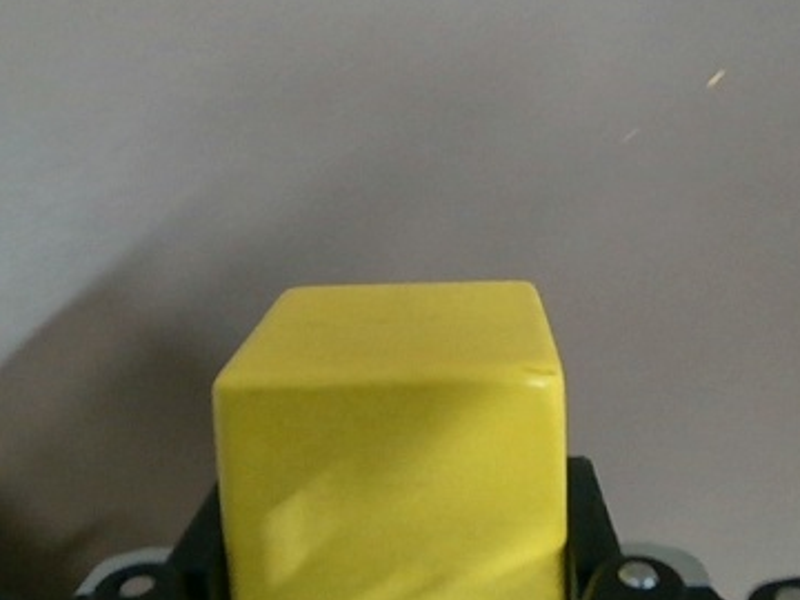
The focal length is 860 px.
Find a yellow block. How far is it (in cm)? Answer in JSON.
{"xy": [387, 416], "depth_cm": 12.0}
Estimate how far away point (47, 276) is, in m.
0.398
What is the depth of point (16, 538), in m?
0.438
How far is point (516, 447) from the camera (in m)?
0.121
